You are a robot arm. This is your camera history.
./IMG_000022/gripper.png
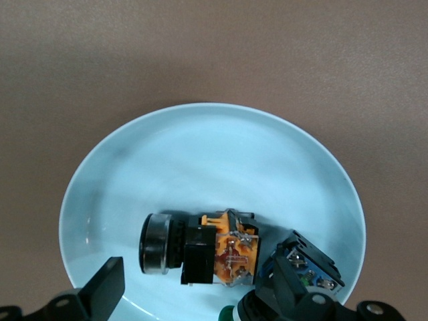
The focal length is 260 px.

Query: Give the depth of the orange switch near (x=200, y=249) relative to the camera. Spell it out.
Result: Fourteen centimetres.
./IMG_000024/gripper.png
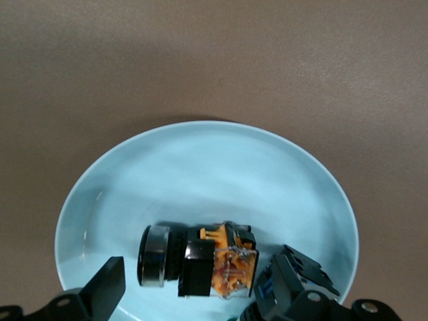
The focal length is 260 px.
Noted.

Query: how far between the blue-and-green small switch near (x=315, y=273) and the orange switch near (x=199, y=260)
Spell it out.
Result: Eight centimetres.
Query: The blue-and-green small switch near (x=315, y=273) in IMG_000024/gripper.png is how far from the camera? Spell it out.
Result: Sixteen centimetres.
